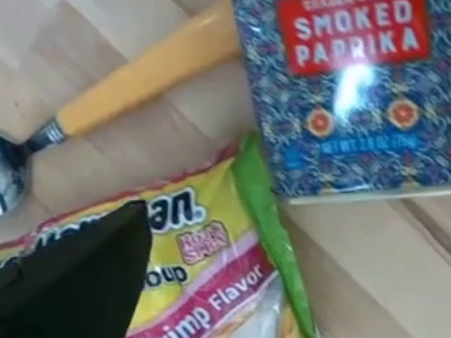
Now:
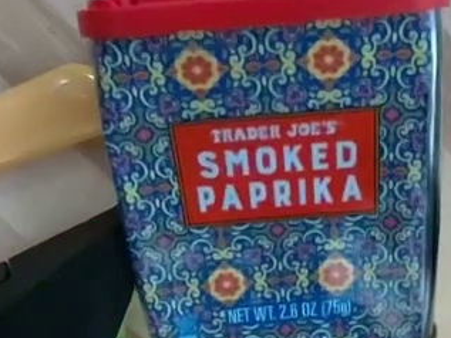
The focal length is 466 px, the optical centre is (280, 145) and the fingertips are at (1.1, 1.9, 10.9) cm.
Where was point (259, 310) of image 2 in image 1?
[345, 143]
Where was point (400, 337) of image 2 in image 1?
out of view
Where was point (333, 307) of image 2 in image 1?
[402, 140]
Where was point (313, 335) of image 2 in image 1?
[387, 164]
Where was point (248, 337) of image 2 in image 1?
[337, 164]
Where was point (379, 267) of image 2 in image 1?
[437, 106]
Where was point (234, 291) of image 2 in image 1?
[325, 128]
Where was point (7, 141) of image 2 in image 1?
[190, 55]
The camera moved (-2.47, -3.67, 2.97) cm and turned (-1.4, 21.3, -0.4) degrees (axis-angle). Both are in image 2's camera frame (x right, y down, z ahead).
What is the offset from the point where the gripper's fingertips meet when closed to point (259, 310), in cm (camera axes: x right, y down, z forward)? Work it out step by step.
In image 1: (345, 143)
Lens distortion: small
With the camera's turn undone = (345, 143) rotated by (1.4, -21.3, 0.4) degrees = (169, 131)
Parallax in y = 131 - 310 = -179 px
Pixels from centre = 131 - 145 = -14 px
Depth = (focal length · move down - pixels from centre · move ahead) / parallax = (466 · (-3.67) - (-14) · 2.97) / (-179) = (-1710.22 - (-41.58)) / (-179) = -1668.64 / (-179) = 9.3 cm
Right of the camera = (x - centre x) · depth / focal length = (259 - 280) · 9.3 / 466 = -0.4 cm
Down from the camera = (y - centre y) · depth / focal length = (310 - 145) · 9.3 / 466 = 3.3 cm
From the fingertips = (right, down, depth) - fingertips = (-0.4, 3.3, 9.3) - (1.1, 1.9, 10.9) = (-1.5, 1.4, -1.6) cm
Between the fingers? yes
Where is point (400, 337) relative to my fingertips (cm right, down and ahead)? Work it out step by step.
In image 1: out of view, so can't triangulate
Estimated depth ≈ 9.5 cm
Right of the camera = (x - centre x) · depth / focal length = (400 - 280) · 9.5 / 466 = 2.4 cm
Down from the camera = (y - centre y) · depth / focal length = (337 - 145) · 9.5 / 466 = 3.9 cm
From the fingertips = (right, down, depth) - fingertips = (2.4, 3.9, 9.5) - (1.1, 1.9, 10.9) = (1.3, 2.0, -1.4) cm
Between the fingers? maybe
